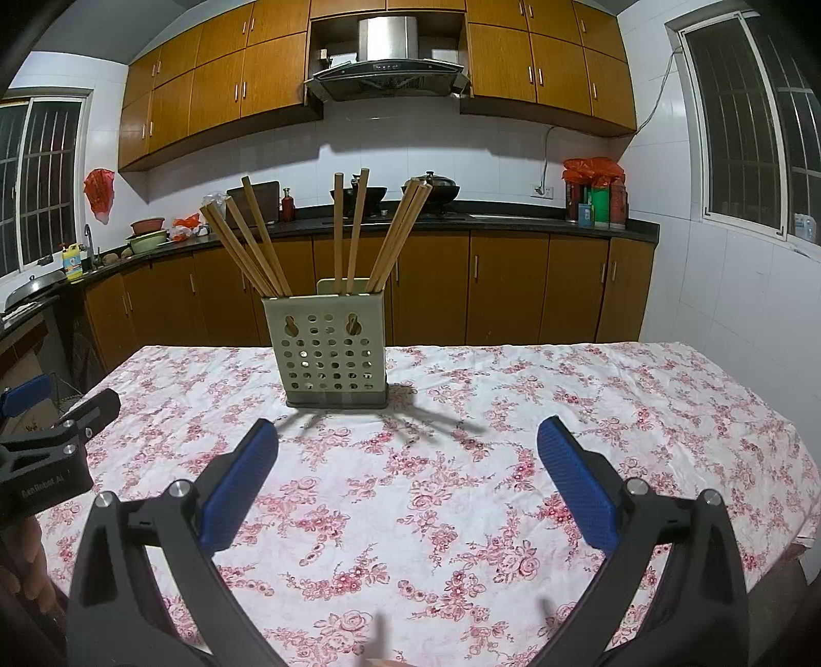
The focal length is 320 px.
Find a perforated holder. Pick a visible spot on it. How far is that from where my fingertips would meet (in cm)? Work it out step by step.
Where the fingertips would meet: at (411, 421), depth: about 12.9 cm
Perforated holder: at (326, 339), depth: about 33.4 cm
Ahead = object depth - fingertip depth = 33.4 - 12.9 = 20.5 cm
Right of the fingertips: about -8.9 cm
Down from the fingertips: about -3.2 cm
Total distance = sqrt(ahead^2 + right^2 + down^2) = sqrt(20.5^2 + (-8.9)^2 + (-3.2)^2) = 22.6 cm
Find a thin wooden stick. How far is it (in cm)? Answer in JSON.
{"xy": [263, 265], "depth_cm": 28.4}
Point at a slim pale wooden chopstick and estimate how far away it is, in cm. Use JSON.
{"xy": [349, 288], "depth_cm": 32.2}
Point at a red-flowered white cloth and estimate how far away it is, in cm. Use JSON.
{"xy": [420, 515], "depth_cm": 23.2}
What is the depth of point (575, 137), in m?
1.656
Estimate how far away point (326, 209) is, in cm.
188.0
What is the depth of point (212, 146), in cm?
167.3
